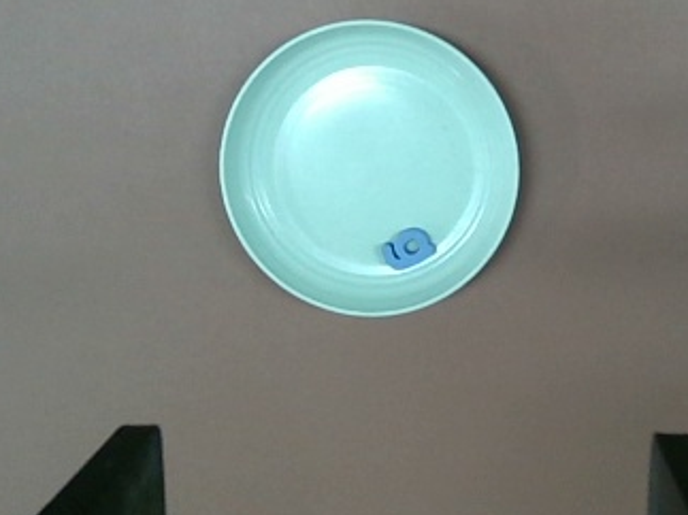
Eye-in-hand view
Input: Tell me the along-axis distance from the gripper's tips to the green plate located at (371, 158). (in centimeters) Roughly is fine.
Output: 41 cm
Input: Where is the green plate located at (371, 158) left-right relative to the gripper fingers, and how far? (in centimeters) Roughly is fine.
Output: 5 cm left
